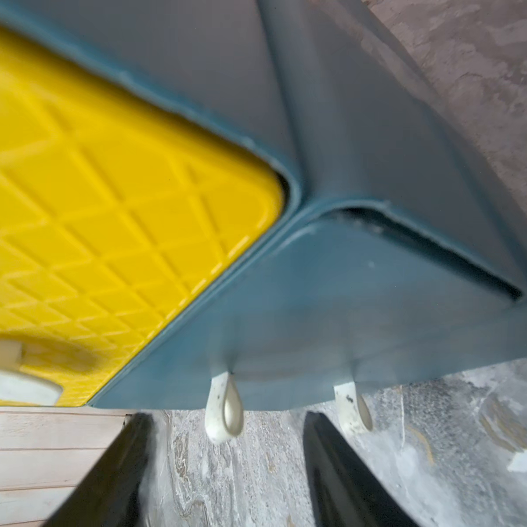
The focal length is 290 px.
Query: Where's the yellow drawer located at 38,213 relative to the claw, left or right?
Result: left
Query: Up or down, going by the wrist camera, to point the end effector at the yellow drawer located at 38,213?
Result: up
